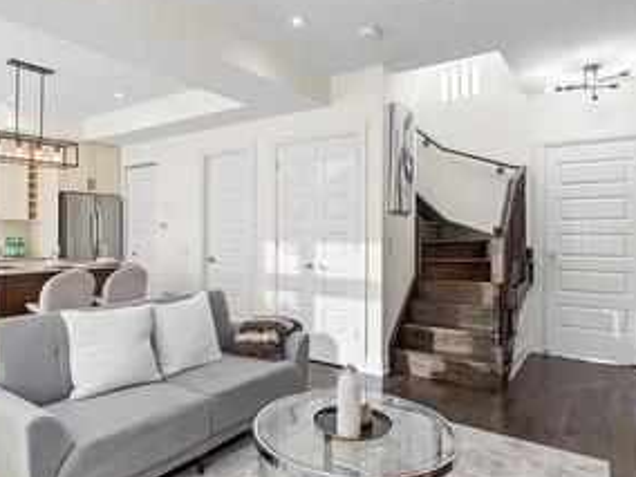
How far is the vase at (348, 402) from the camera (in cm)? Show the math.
Endpoints: (348, 365), (348, 439)
Actual size ≈ 29.6 cm
Size in the image = 439 − 365 = 74 px
Focal length ≈ 470 px
Depth = focal length × actual size ÷ size in the image = 470 × 29.6 ÷ 74 = 188.0 cm
